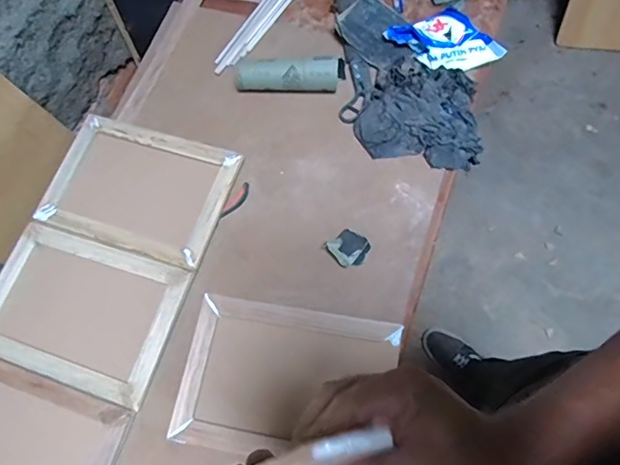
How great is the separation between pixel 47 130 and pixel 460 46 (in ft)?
2.777

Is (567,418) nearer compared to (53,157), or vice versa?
(567,418)

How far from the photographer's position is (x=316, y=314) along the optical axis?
70.3 centimetres

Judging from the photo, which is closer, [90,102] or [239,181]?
[239,181]

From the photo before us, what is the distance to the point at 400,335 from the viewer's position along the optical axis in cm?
67.5

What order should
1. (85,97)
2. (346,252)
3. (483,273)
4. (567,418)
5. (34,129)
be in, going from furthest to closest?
(483,273) > (85,97) > (34,129) > (346,252) > (567,418)

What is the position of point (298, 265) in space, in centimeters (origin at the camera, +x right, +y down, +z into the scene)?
(-1.8, 5.2, 74.9)

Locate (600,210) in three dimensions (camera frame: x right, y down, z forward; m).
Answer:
(0.901, -0.070, 1.494)

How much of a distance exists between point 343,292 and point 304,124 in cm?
29.5

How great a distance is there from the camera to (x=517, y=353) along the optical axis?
137.4 cm

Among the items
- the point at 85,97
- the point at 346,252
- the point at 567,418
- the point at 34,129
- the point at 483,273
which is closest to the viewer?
the point at 567,418

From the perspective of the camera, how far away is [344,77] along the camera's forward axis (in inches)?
32.59

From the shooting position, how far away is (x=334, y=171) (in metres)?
0.786

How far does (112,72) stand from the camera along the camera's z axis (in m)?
1.293

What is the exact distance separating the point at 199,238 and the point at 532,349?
106.4 centimetres

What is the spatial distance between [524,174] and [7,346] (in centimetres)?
144.1

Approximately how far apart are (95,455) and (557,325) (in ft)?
4.049

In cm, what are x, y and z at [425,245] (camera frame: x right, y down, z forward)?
(17.6, 2.0, 73.5)

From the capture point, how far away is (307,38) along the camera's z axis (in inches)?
34.28

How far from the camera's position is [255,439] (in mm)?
655

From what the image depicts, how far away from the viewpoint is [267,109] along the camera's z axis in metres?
0.845

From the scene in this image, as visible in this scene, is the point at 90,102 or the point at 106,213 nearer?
the point at 106,213

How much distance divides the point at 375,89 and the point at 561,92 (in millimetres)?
1058
